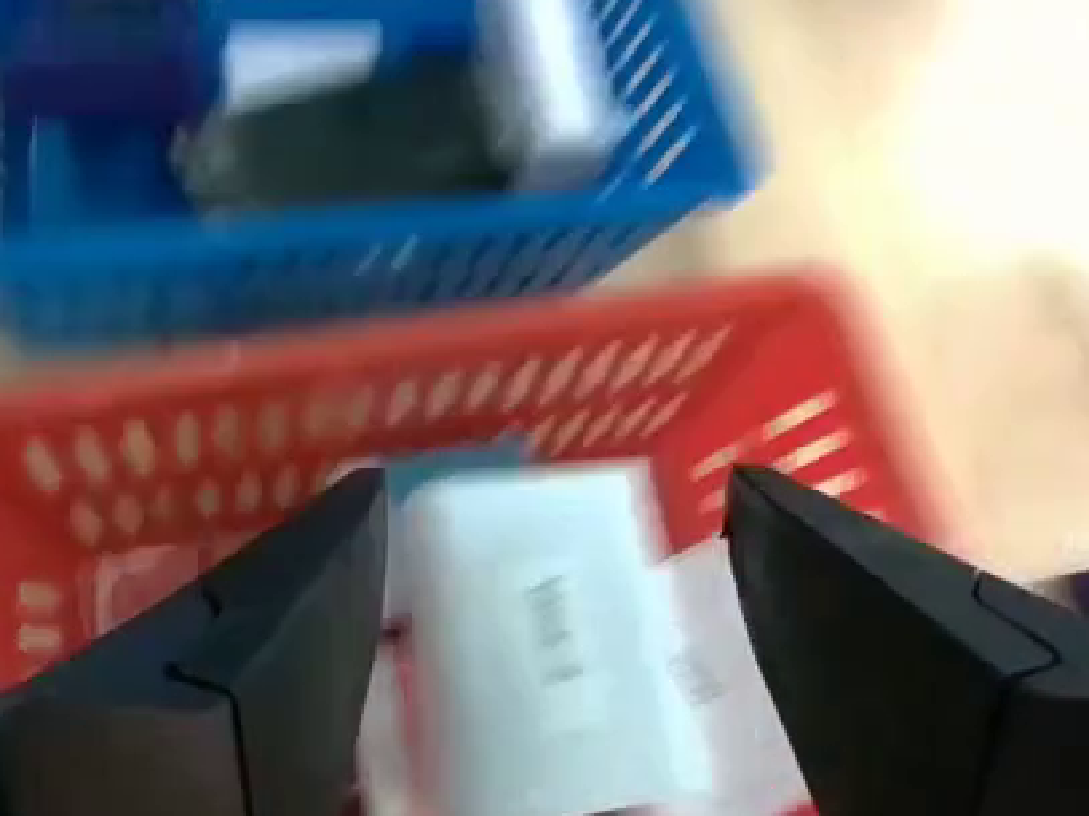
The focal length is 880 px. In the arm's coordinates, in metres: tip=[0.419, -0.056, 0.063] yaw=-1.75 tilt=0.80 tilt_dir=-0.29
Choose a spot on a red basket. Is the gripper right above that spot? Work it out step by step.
Red basket: at (6, 488)
Going straight down, the gripper lands at: (547, 550)
Offset right in the picture: about -0.083 m
Offset up in the picture: about 0.010 m
Picture right, in the arm's axes = (cos(yaw), sin(yaw)) = (cos(-1.75), sin(-1.75)) = (-0.178, -0.984)
Picture up, in the arm's axes = (-sin(yaw), cos(yaw)) = (0.984, -0.178)
Move = offset right * picture right + offset up * picture up = -0.083 * (-0.178, -0.984) + 0.010 * (0.984, -0.178) = (0.025, 0.080) m
Goal = tip + move = (0.419, -0.056) + (0.025, 0.080) = (0.444, 0.024) m
Distance to move = sqrt(0.025^2 + 0.080^2) = 0.084 m
Lined up (within 0.02 m)? 0.084 >= 0.02, so no
